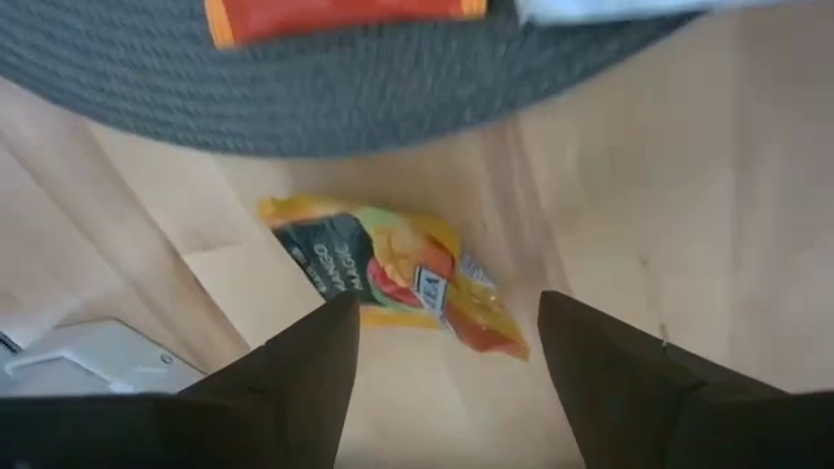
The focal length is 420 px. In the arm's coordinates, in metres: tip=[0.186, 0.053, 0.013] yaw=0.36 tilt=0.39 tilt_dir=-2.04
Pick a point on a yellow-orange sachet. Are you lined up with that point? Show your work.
Yellow-orange sachet: pixel (390, 276)
Spot straight below the gripper: (460, 287)
Offset right in the picture ≈ -0.022 m
Offset up in the picture ≈ -0.004 m
Picture right, in the arm's axes = (cos(yaw), sin(yaw)) = (cos(0.36), sin(0.36)) = (0.936, 0.352)
Picture up, in the arm's axes = (-sin(yaw), cos(yaw)) = (-0.352, 0.936)
Move = offset right · picture right + offset up · picture up = -0.022 · (0.936, 0.352) + (-0.004) · (-0.352, 0.936) = (-0.019, -0.011) m
Target = tip + move = (0.186, 0.053) + (-0.019, -0.011) = (0.167, 0.042) m
Distance to move = √((-0.019)² + (-0.011)²) = 0.022 m
Lined up (within 0.02 m)? 0.022 ≥ 0.02, so no
